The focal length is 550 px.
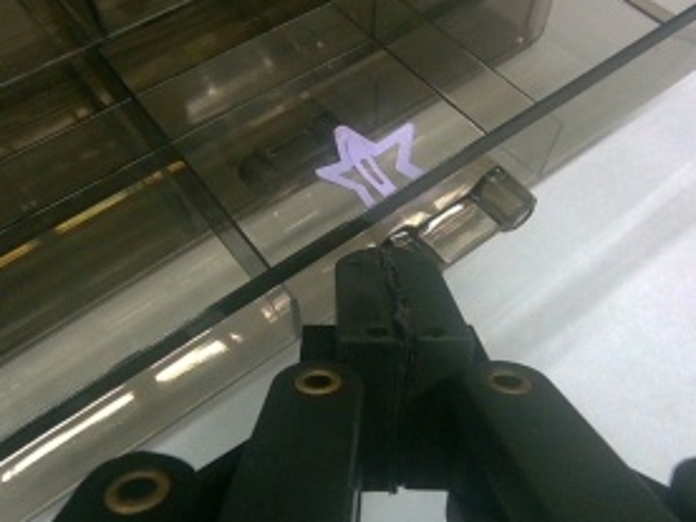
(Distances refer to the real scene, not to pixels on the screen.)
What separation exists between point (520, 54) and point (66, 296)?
18.4 cm

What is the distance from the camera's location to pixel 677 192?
17.6cm

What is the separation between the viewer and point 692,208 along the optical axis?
17.2cm

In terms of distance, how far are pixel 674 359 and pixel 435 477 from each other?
9.8cm

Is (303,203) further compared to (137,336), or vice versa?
(303,203)

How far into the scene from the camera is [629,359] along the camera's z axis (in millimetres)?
146

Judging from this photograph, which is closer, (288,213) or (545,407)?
(545,407)

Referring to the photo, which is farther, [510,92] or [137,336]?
[510,92]

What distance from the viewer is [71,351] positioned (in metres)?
0.151

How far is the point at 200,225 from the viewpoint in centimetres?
17.3

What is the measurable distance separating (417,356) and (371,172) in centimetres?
11.6

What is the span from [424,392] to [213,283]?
9.9 cm

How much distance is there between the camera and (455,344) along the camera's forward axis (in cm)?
7.7

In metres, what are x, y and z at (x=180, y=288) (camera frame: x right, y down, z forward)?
(-0.050, 0.008, 0.161)

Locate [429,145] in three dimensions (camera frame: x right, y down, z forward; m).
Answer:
(0.028, -0.040, 0.192)

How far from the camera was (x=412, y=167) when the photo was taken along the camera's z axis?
0.186 metres

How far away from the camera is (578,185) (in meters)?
0.178

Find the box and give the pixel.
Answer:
(112, 165)
